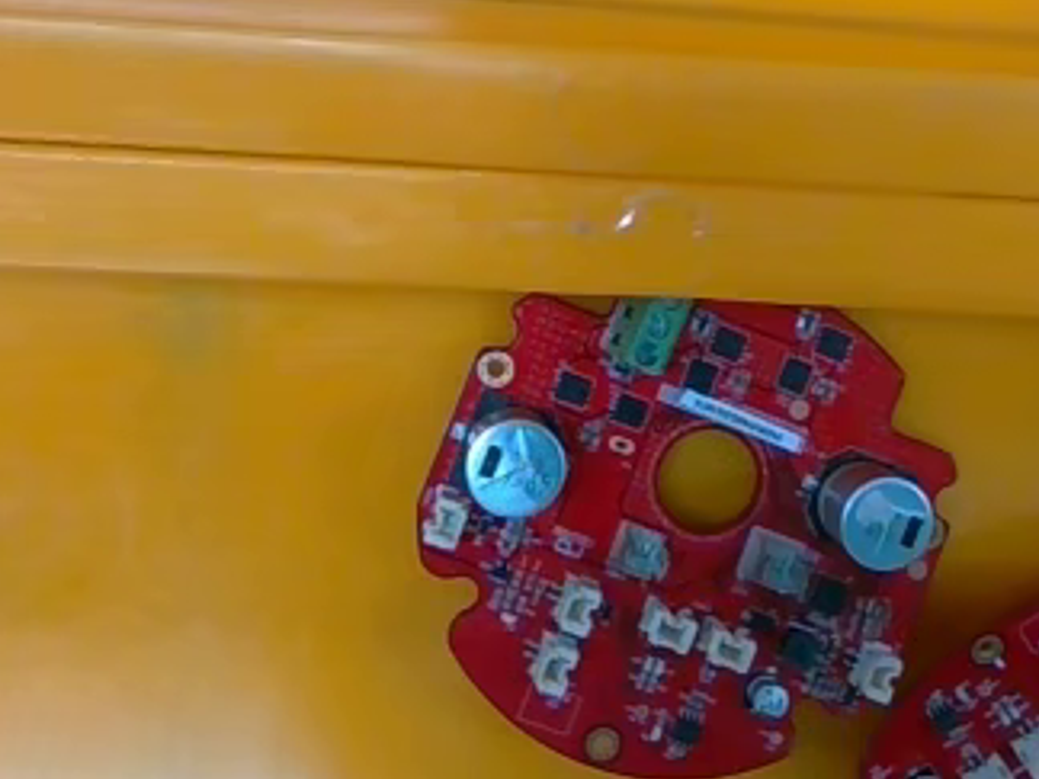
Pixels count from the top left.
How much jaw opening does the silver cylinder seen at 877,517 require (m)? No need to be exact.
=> 0.02 metres.
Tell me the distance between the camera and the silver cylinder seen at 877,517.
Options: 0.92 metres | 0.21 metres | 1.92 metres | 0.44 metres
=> 0.21 metres
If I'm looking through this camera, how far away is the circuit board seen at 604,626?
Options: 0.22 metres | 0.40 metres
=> 0.22 metres
